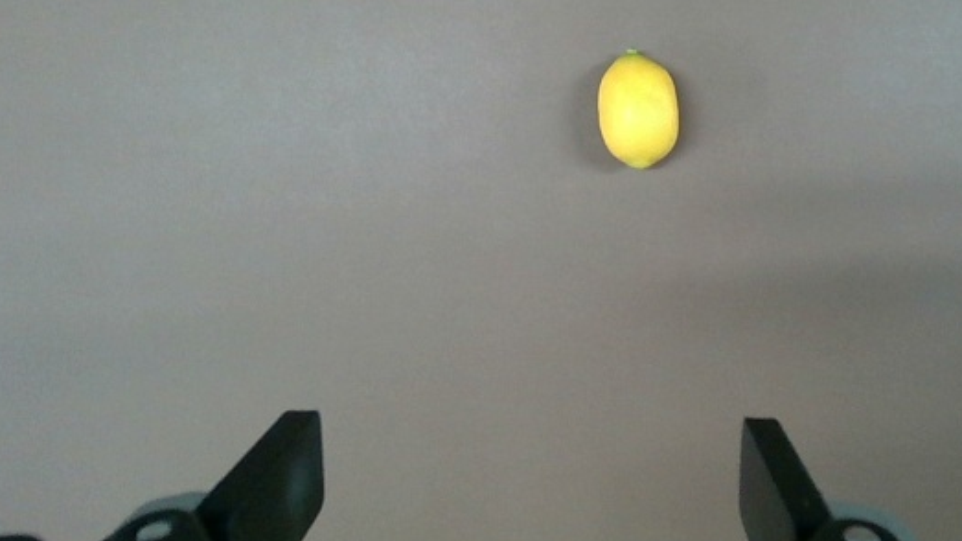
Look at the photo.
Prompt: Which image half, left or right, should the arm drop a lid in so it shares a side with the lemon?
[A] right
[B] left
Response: A

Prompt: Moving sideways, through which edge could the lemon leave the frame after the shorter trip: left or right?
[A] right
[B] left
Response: A

